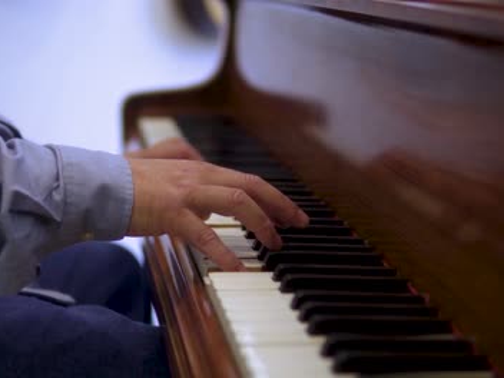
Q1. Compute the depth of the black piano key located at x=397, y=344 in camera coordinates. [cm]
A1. It's about 74.3cm away.

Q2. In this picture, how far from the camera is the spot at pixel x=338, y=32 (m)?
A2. 1.053m.

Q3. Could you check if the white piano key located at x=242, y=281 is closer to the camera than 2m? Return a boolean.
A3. True

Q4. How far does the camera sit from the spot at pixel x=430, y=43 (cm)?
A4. The camera is 86.9cm from the spot at pixel x=430, y=43.

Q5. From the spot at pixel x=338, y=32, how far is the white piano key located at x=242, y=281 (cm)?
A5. The distance is about 30.3cm.

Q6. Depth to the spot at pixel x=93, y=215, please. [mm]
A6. Somewhere near 871mm.

